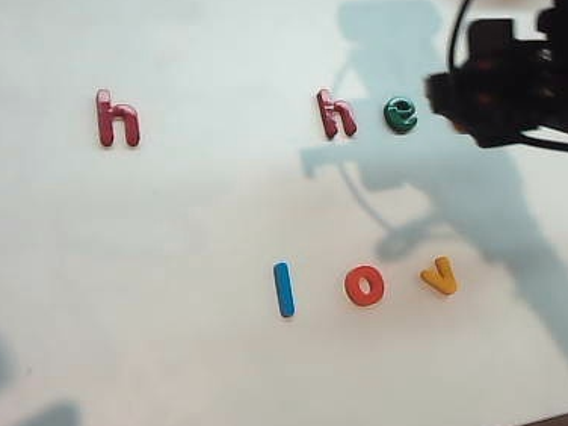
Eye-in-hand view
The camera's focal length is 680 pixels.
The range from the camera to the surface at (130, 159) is 0.399m.
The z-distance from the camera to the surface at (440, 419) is 0.408m.
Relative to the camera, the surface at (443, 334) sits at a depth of 0.425m.
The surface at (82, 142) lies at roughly 0.394m from the camera.
